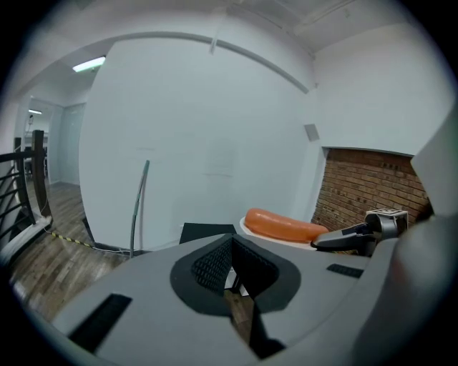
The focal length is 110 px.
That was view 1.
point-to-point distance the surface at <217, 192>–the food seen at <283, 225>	0.735 meters
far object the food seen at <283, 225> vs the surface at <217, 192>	the surface at <217, 192>
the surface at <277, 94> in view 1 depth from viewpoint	0.877 meters
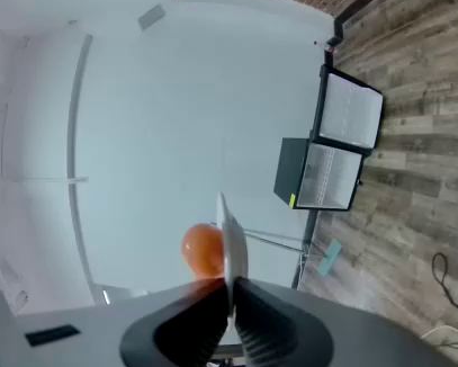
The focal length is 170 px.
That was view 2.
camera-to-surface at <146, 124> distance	1.131 meters
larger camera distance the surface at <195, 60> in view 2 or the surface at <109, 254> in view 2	the surface at <109, 254> in view 2
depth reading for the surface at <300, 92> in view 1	0.969 meters
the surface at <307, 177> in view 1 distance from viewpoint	1.178 meters
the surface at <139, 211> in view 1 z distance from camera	0.702 meters
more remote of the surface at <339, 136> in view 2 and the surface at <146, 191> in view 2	the surface at <146, 191> in view 2
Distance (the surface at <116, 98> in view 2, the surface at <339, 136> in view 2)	1.503 meters
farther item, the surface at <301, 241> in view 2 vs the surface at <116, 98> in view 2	the surface at <301, 241> in view 2
